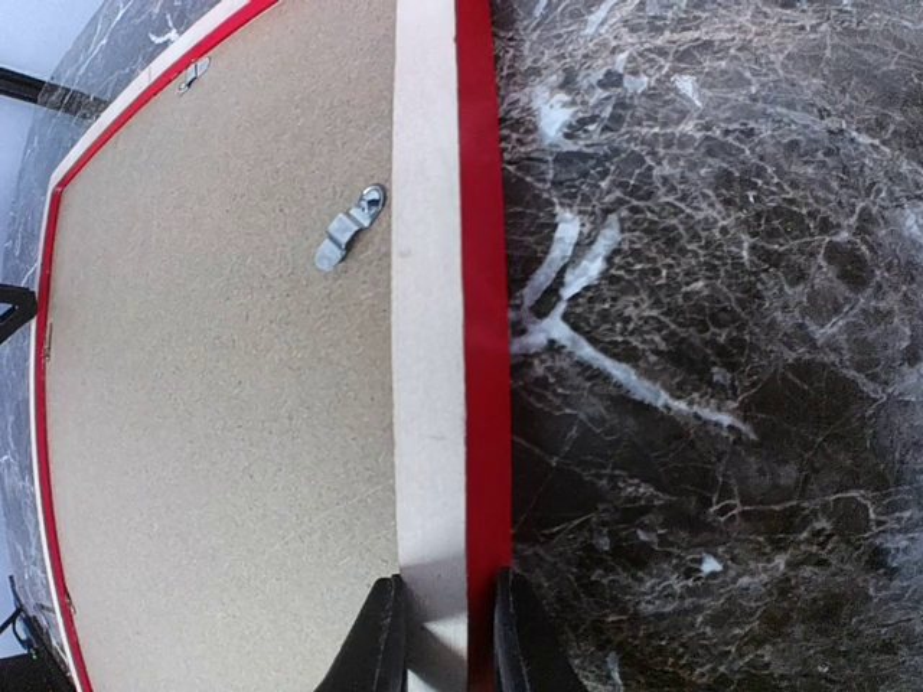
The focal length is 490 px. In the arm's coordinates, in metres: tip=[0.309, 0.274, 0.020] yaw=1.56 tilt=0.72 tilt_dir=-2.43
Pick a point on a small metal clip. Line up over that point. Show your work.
Small metal clip: pixel (196, 68)
Spot straight below the gripper: (450, 597)
Gap right in the image ≈ -0.126 m
Gap up in the image ≈ 0.177 m
Image right, in the arm's axes = (cos(yaw), sin(yaw)) = (cos(1.56), sin(1.56)) = (0.011, 1.000)
Image up, in the arm's axes = (-sin(yaw), cos(yaw)) = (-1.000, 0.011)
Move = gap right × image right + gap up × image up = -0.126 × (0.011, 1.000) + 0.177 × (-1.000, 0.011) = (-0.178, -0.124) m
New position = tip + move = (0.309, 0.274) + (-0.178, -0.124) = (0.131, 0.150) m
Length of the move = √((-0.178)² + (-0.124)²) = 0.217 m
Lined up to begin with (within 0.02 m)? 0.217 ≥ 0.02, so no
